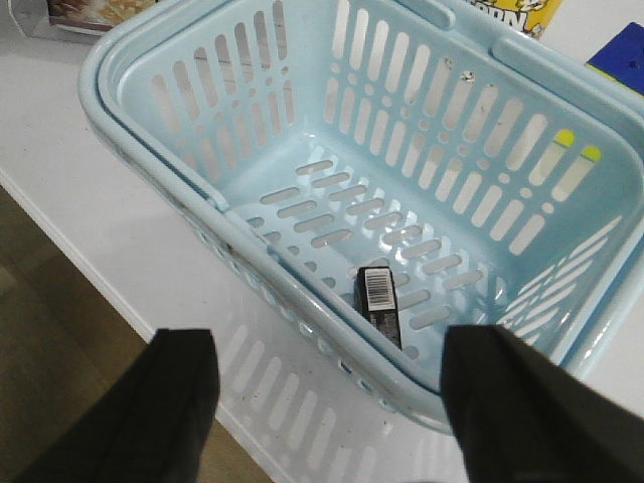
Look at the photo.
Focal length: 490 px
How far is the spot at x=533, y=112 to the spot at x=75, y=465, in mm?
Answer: 327 mm.
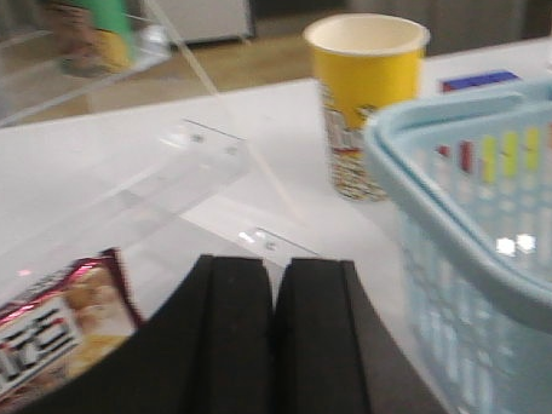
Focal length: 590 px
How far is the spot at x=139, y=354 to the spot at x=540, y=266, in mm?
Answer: 501 mm.
